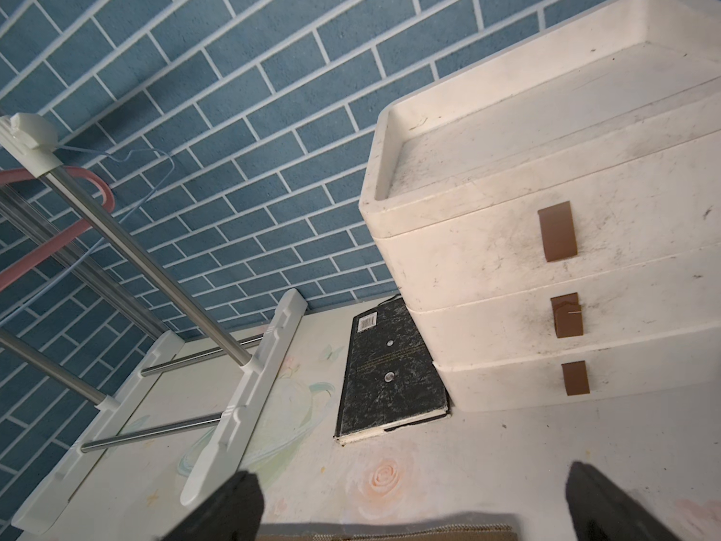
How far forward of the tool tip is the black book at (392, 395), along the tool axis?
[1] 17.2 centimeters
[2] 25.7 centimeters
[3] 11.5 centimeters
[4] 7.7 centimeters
2
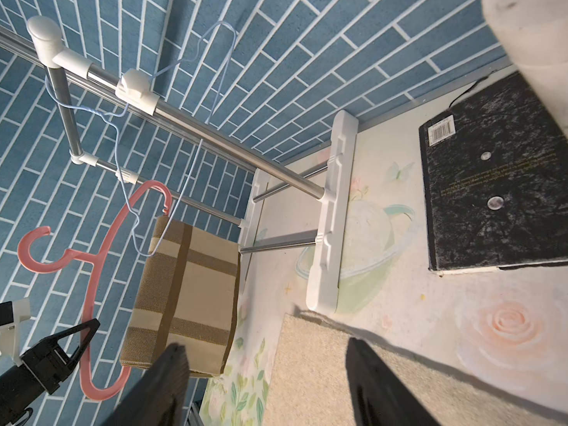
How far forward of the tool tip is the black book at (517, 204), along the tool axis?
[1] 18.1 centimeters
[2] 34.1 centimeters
1
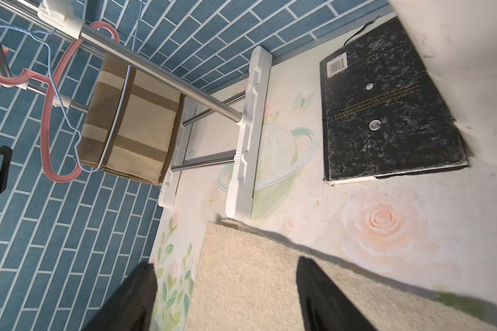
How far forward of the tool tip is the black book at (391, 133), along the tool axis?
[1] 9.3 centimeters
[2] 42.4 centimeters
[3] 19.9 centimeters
3
